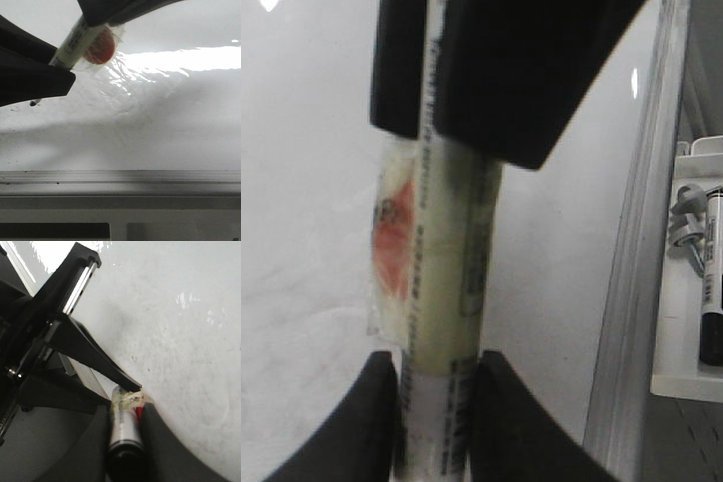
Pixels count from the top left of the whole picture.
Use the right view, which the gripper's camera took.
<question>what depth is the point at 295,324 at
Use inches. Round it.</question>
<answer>7 inches</answer>
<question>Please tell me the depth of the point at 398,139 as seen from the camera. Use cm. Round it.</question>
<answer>11 centimetres</answer>
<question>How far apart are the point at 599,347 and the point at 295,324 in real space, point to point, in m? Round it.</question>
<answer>0.11 metres</answer>
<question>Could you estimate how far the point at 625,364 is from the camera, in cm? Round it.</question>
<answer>22 centimetres</answer>
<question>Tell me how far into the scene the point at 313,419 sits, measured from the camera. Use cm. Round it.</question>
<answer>17 centimetres</answer>
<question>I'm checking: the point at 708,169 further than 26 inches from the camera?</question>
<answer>no</answer>
